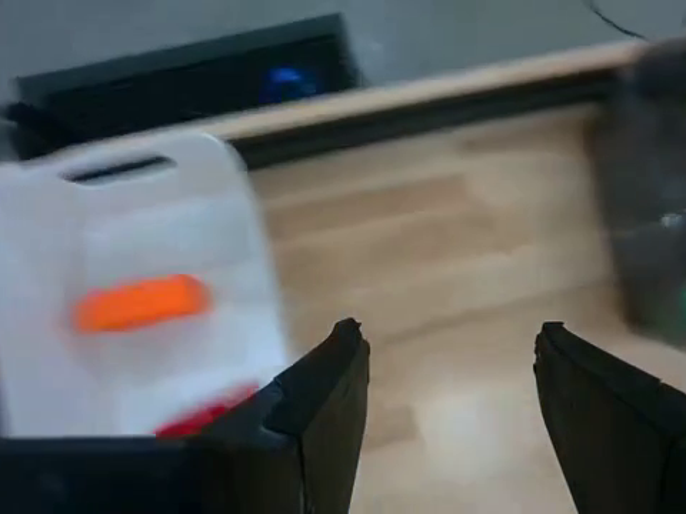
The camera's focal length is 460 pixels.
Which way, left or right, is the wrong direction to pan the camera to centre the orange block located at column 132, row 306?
Right.
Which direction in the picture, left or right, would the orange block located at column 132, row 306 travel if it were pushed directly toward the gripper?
Right.
